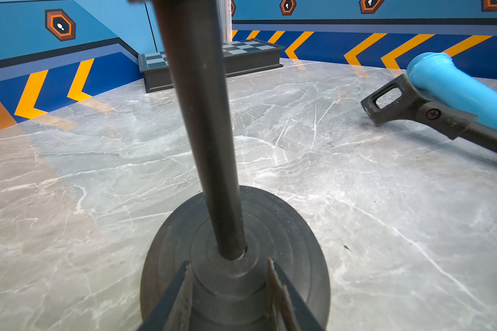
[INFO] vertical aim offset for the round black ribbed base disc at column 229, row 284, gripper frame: down by 0.5 cm
